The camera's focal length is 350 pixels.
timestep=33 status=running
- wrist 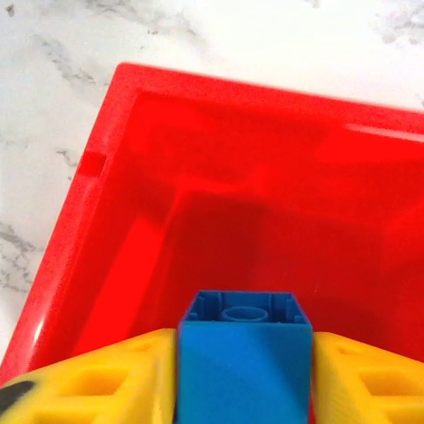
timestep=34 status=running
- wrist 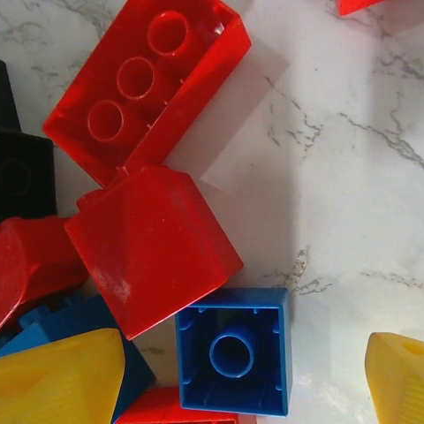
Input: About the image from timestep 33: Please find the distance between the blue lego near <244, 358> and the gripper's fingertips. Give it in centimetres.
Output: 1.2
